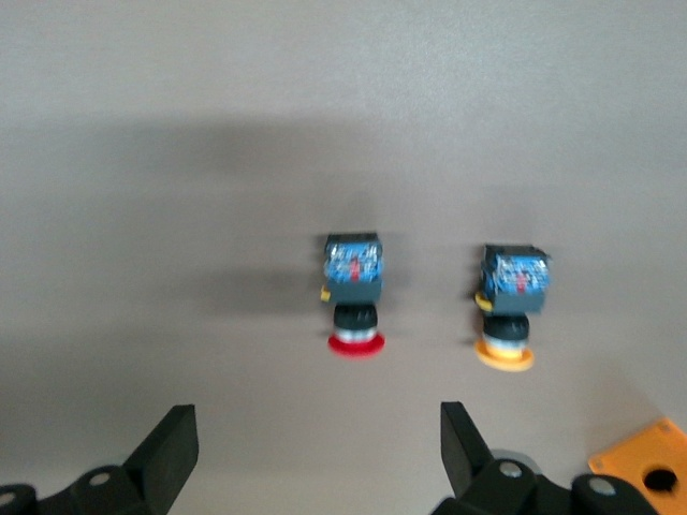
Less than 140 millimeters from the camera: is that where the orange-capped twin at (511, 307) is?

Nope.

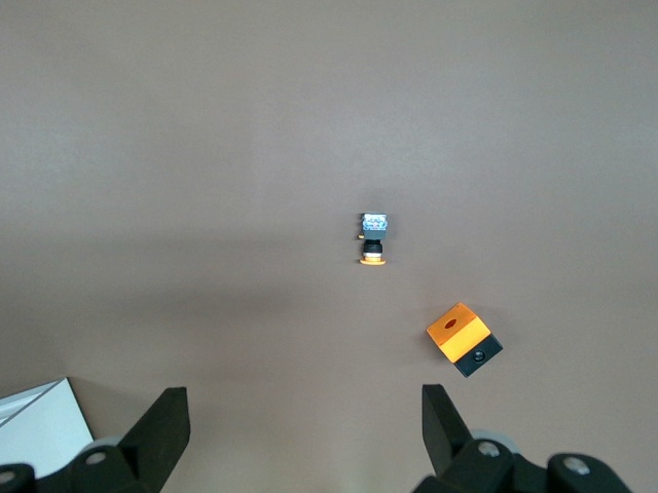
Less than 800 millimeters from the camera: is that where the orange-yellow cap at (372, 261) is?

Yep.

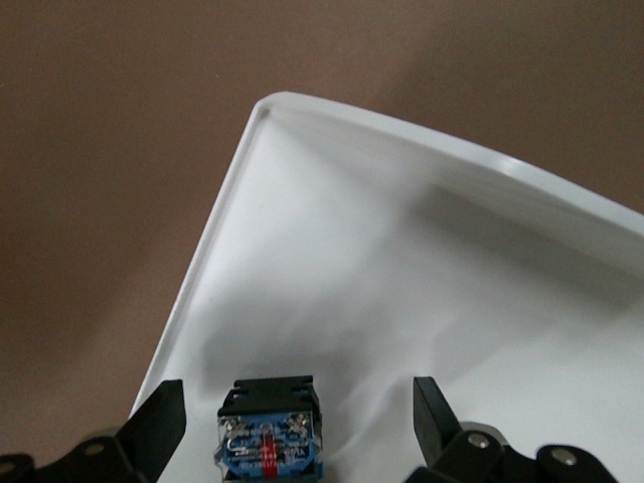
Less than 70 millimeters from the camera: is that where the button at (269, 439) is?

Nope.

